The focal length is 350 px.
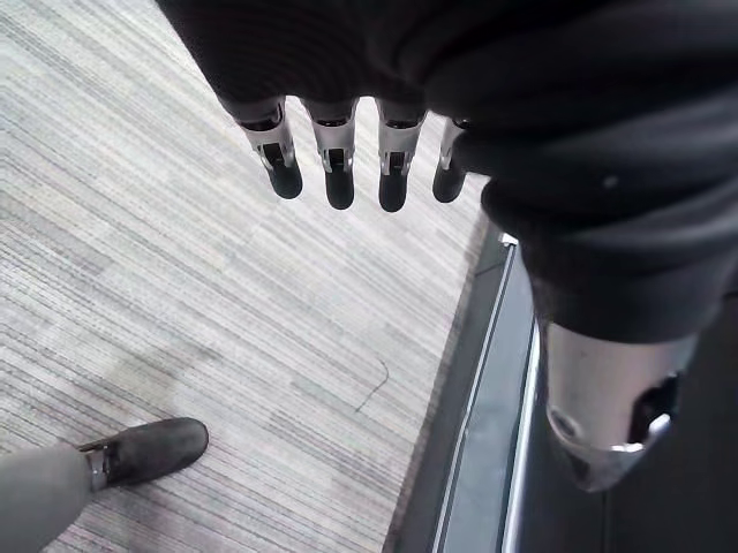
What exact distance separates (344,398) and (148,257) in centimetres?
36.7

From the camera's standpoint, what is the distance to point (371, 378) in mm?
598

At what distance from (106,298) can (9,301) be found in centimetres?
9.9

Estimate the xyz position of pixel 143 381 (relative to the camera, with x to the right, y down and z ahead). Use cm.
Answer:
(-31.4, 12.7, 46.6)

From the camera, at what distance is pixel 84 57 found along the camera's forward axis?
0.585 m

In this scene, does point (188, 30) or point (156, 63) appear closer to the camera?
point (188, 30)

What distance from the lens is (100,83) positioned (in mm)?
583

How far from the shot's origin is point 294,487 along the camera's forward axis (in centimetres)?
49.7

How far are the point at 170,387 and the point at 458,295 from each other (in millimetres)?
561

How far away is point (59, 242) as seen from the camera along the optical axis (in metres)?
0.479

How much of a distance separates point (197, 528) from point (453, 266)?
0.646 meters

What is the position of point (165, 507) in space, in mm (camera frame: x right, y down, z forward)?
(-266, 275, 435)

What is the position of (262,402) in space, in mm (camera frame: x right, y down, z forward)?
(-173, 171, 517)

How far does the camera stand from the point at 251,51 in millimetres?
83

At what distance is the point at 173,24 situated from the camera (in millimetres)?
76

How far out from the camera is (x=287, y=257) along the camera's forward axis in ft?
2.007

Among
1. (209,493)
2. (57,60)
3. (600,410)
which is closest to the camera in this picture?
(600,410)

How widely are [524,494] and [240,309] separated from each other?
0.483 meters

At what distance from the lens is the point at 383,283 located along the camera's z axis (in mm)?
683

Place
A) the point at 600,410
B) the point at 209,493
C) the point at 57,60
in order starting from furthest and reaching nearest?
1. the point at 57,60
2. the point at 209,493
3. the point at 600,410

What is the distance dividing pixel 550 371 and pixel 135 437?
502 mm

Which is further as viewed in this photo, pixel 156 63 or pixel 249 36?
pixel 156 63

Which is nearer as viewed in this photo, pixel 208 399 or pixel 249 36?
pixel 249 36
